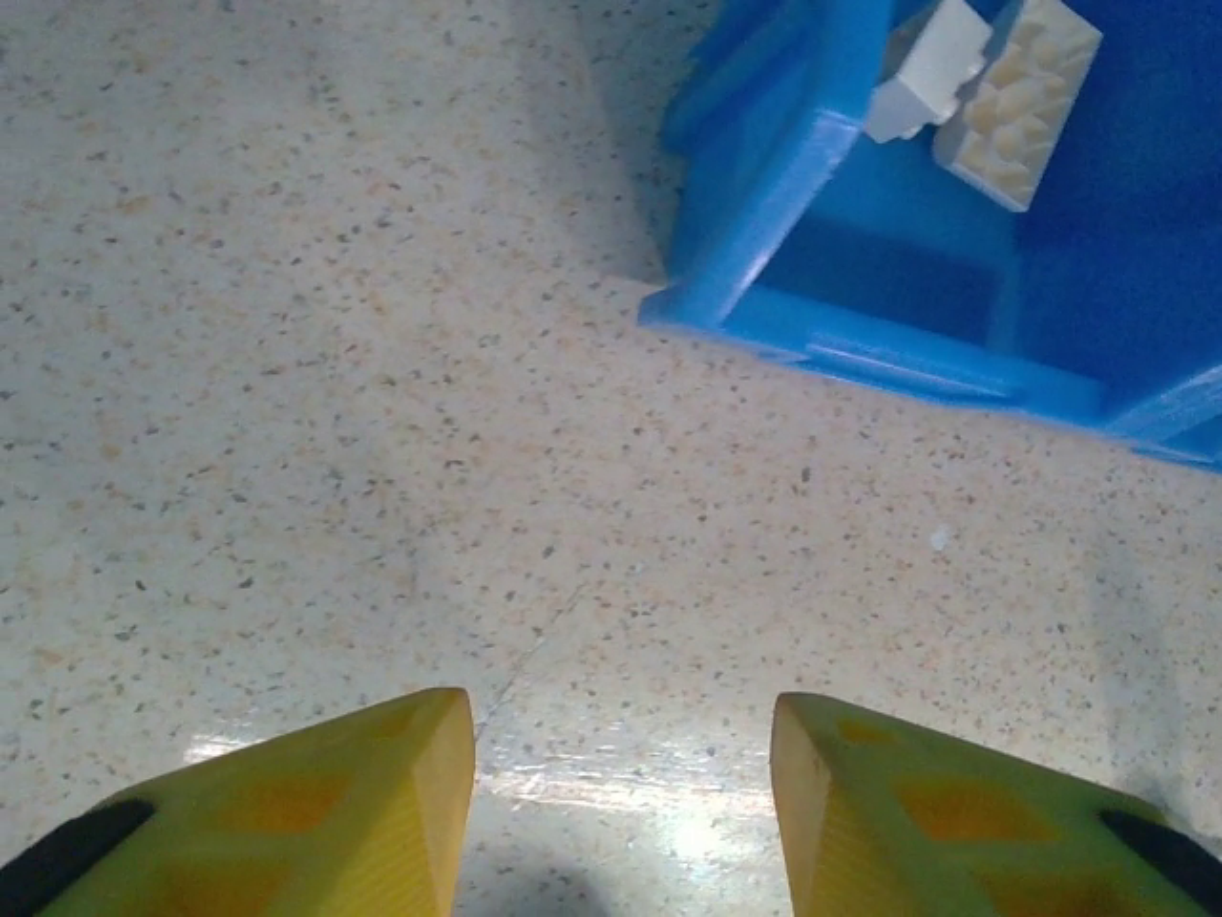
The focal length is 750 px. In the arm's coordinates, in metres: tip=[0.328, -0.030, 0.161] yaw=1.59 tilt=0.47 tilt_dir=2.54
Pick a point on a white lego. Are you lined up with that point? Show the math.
White lego: at (999, 138)
Where the gripper would land: (489, 524)
Offset right in the picture ~ 0.162 m
Offset up in the picture ~ 0.123 m
Picture right, in the arm's axes = (cos(yaw), sin(yaw)) = (cos(1.59), sin(1.59)) = (-0.019, 1.000)
Picture up, in the arm's axes = (-sin(yaw), cos(yaw)) = (-1.000, -0.019)
Move = offset right * picture right + offset up * picture up = 0.162 * (-0.019, 1.000) + 0.123 * (-1.000, -0.019) = (-0.126, 0.160) m
New position = tip + move = (0.328, -0.030) + (-0.126, 0.160) = (0.202, 0.130) m
Length of the move = sqrt((-0.126)**2 + 0.160**2) = 0.204 m
Lined up (within 0.02 m)? 0.204 >= 0.02, so no
